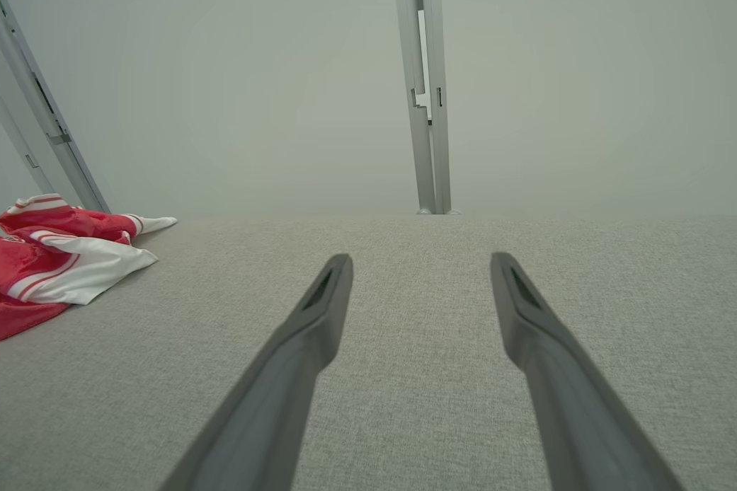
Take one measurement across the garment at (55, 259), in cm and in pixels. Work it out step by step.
Actual span ≈ 12.1 cm
Endpoints: (30, 198), (74, 303)
Span in pixels = √((74 - 30)² + (303 - 198)²) = 114 px
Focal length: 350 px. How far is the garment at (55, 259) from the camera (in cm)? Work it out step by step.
Distance = focal length × actual span / span in pixels = 350 × 12.1 / 114 = 37.1 cm
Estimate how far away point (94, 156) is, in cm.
96.7
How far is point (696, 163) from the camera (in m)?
0.650
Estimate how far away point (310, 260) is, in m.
0.395
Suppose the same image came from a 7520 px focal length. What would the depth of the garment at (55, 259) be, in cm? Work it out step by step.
Distance = focal length × actual span / span in pixels = 7520 × 12.1 / 114 = 798.2 cm
